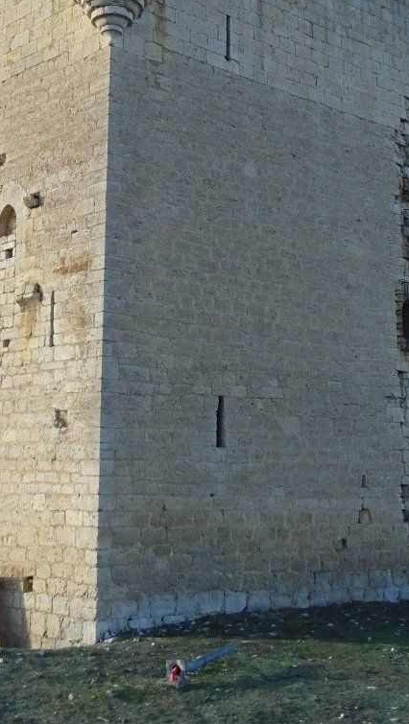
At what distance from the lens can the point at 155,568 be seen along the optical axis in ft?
36.5

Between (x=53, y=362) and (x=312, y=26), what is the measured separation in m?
6.01

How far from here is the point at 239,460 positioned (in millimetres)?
12215

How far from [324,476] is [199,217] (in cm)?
363

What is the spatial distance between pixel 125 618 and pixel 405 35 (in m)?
9.70

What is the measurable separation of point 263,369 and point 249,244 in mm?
1507

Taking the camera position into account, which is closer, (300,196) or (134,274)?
(134,274)

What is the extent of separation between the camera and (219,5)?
1264 cm

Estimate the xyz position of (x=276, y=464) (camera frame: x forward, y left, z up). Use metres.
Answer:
(12.67, -0.85, -1.18)

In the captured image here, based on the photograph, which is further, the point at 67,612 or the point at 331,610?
the point at 331,610

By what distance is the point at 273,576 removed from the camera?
40.9ft

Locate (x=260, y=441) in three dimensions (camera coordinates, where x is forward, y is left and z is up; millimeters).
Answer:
(12494, -650, -907)

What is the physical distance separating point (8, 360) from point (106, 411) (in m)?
2.08

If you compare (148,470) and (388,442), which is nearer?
(148,470)

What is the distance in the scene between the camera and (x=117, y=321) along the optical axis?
36.2ft

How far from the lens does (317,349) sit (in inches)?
528

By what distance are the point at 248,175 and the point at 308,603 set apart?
5.13 metres

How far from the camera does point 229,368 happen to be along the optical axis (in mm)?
12197

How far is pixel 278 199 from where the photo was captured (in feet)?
43.1

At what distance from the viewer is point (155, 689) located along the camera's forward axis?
29.8ft

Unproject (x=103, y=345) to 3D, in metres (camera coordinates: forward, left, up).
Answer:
(10.89, 1.04, 0.17)
